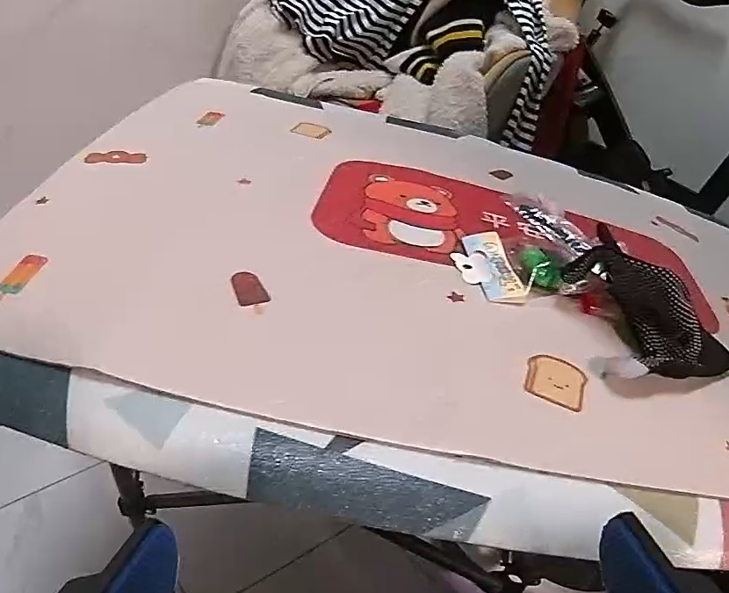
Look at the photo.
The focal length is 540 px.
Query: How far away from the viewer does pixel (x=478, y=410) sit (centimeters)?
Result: 28.8
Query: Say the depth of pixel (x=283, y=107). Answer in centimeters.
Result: 64.6
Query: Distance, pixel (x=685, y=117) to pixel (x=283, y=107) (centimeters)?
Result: 117.0
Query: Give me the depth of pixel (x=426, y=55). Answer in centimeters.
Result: 88.0
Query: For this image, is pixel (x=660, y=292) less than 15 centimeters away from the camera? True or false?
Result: false
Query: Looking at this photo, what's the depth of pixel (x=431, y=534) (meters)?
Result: 0.235
